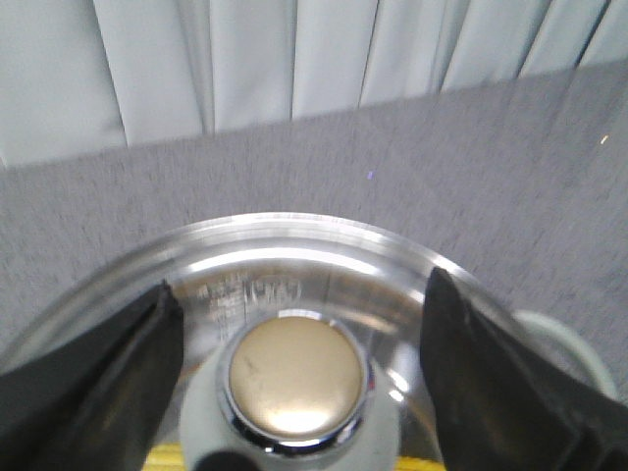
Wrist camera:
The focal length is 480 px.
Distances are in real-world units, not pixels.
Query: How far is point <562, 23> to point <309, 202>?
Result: 18.3 inches.
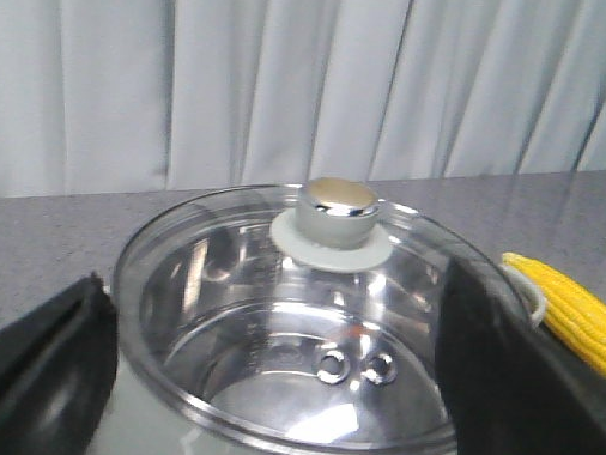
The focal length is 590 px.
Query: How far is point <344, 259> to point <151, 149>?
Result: 17.2 inches.
